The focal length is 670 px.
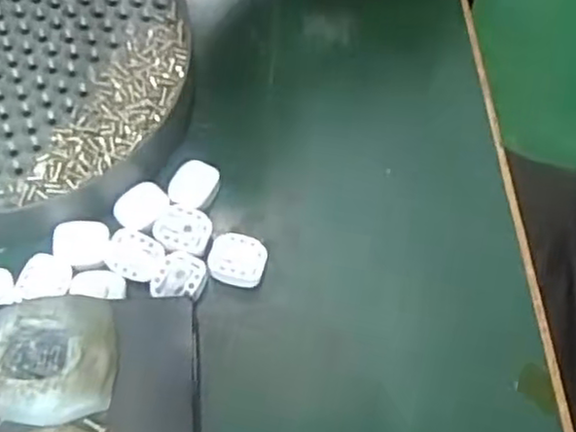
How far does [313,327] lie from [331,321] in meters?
0.012

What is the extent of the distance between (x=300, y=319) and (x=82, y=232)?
0.226 metres

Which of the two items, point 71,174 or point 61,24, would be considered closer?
point 71,174

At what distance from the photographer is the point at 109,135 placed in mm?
199

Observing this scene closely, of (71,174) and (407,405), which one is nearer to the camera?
(71,174)

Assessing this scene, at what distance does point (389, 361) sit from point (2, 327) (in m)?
0.272

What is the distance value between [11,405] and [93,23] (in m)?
0.126

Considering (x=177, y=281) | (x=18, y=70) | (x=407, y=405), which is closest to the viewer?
(x=177, y=281)

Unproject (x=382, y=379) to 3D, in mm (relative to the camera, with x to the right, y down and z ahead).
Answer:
(55, 95, 387)

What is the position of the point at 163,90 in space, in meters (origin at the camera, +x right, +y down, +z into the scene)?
(-0.039, -0.039, 0.207)

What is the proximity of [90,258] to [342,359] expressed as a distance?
0.754 ft

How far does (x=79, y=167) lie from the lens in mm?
195

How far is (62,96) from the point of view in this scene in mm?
209

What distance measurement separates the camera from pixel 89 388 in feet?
0.527

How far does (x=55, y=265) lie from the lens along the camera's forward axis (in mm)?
191

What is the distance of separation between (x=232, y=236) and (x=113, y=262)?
0.115 ft

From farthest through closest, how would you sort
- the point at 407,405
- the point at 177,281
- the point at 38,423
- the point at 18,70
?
the point at 407,405
the point at 18,70
the point at 177,281
the point at 38,423

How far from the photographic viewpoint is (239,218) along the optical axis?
0.414 meters

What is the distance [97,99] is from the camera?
0.206 m

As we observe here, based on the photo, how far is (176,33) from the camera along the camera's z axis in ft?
0.714

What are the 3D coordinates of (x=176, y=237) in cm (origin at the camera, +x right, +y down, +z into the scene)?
(-3.3, 0.6, 19.6)

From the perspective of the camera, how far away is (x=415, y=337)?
402 millimetres

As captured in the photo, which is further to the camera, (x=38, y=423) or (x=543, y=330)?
(x=543, y=330)
